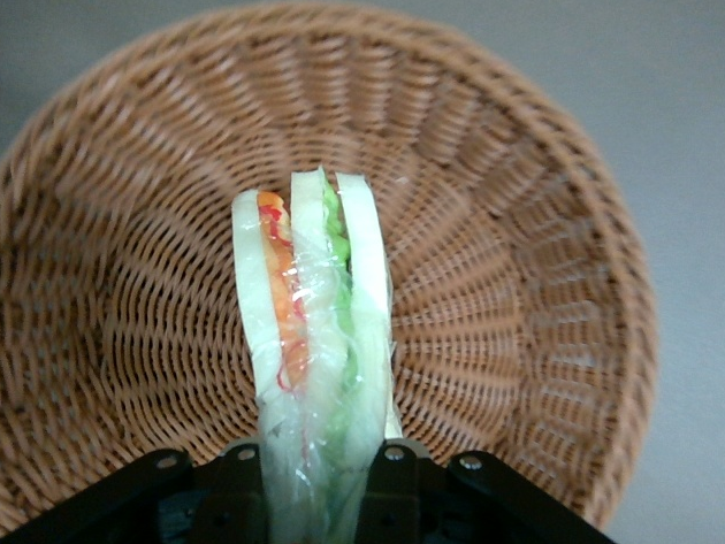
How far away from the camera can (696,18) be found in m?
0.24

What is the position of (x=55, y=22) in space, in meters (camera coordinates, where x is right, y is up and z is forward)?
(-0.151, 0.123, 0.223)

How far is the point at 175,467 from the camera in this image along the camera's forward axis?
111 millimetres

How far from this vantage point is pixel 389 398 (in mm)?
139

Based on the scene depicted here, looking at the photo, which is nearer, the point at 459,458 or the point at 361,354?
the point at 459,458

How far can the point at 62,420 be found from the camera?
20.6cm

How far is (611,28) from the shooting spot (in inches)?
9.28

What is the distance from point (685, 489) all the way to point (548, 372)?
127mm

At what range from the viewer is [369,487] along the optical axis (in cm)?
10.1

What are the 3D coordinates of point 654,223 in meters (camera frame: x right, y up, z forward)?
(0.161, 0.027, 0.243)

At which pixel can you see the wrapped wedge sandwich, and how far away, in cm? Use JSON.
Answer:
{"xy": [313, 342], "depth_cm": 13.8}

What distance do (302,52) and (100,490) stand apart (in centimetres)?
16.6

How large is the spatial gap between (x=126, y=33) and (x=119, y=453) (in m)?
0.21

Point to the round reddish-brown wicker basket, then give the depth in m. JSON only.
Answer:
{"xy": [514, 273], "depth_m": 0.225}

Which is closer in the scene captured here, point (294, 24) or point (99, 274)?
point (294, 24)

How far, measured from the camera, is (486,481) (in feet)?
0.34

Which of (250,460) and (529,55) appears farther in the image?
(529,55)

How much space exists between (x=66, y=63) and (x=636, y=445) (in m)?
0.32

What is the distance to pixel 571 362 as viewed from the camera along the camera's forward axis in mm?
208
